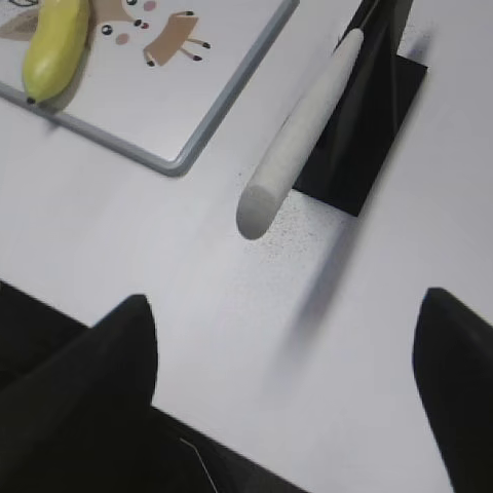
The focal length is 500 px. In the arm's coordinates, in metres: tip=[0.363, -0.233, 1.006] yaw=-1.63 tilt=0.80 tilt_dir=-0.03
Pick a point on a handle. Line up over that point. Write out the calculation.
Handle: pixel (278, 169)
Where the gripper would land: (293, 390)
Gap right in the image ~ -0.005 m
Gap up in the image ~ 0.088 m
Image right, in the arm's axes = (cos(yaw), sin(yaw)) = (cos(-1.63), sin(-1.63)) = (-0.059, -0.998)
Image up, in the arm's axes = (-sin(yaw), cos(yaw)) = (0.998, -0.059)
Move = gap right * image right + gap up * image up = -0.005 * (-0.059, -0.998) + 0.088 * (0.998, -0.059) = (0.088, 0.000) m
New position = tip + move = (0.363, -0.233) + (0.088, 0.000) = (0.451, -0.233) m
Length of the move = sqrt(0.088**2 + 0.000**2) = 0.088 m
Lined up before moving (within 0.02 m)? 0.088 >= 0.02, so no
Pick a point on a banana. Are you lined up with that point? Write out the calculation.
Banana: pixel (52, 57)
Where the gripper would land: (293, 390)
Gap right in the image ~ -0.175 m
Gap up in the image ~ 0.239 m
Image right, in the arm's axes = (cos(yaw), sin(yaw)) = (cos(-1.63), sin(-1.63)) = (-0.059, -0.998)
Image up, in the arm's axes = (-sin(yaw), cos(yaw)) = (0.998, -0.059)
Move = gap right * image right + gap up * image up = -0.175 * (-0.059, -0.998) + 0.239 * (0.998, -0.059) = (0.249, 0.161) m
New position = tip + move = (0.363, -0.233) + (0.249, 0.161) = (0.612, -0.072) m
Length of the move = sqrt(0.249**2 + 0.161**2) = 0.297 m
Lined up (within 0.02 m)? 0.297 >= 0.02, so no
